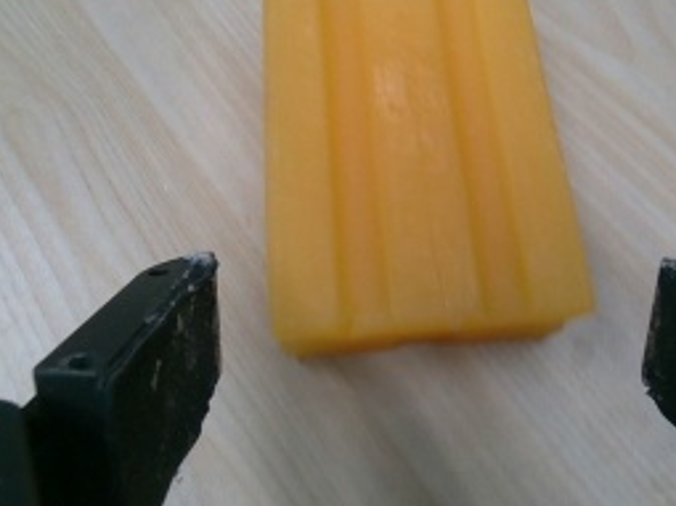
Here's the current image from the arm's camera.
Along the camera's viewing axis, the spot at pixel <581, 327> is 15.3 cm out.
Measured in 3D, the distance from the soap at pixel <417, 136> to the spot at pixel <581, 327> is 6.9 cm.
The z-distance from the camera to the soap at pixel <417, 136> is 13.8 cm.
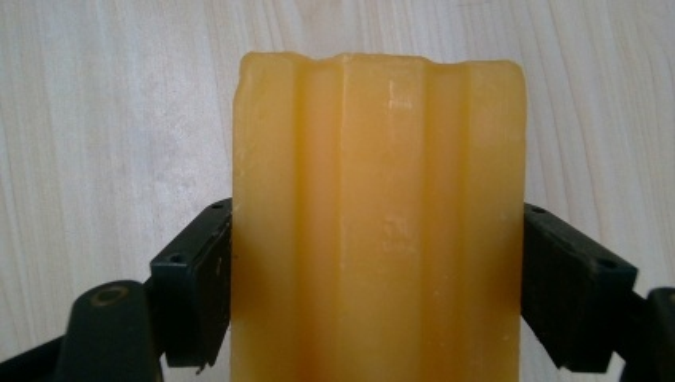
Along the camera's viewing axis, the ridged yellow-orange lid at pixel <379, 222> is 7.5 cm out.
Measured in 3D, the distance from the ridged yellow-orange lid at pixel <379, 222> to the spot at pixel <64, 303> is 17.5 cm.
The z-distance from the camera to the spot at pixel <500, 277> is 7.7 cm.
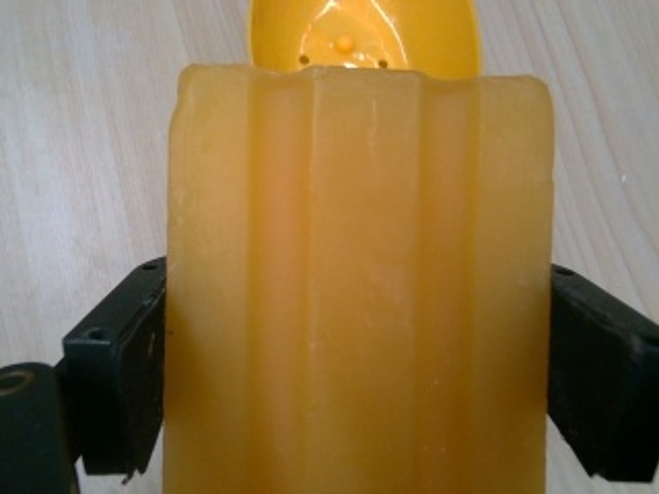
Along the camera's viewing axis, the dish at pixel <363, 31> is 17.6 cm out.
Measured in 3D, the distance from the spot at pixel <287, 213> to the spot at pixel <542, 196> is 4.3 cm.
The z-distance from the camera to the soap bar at pixel <359, 278> is 7.3 cm.
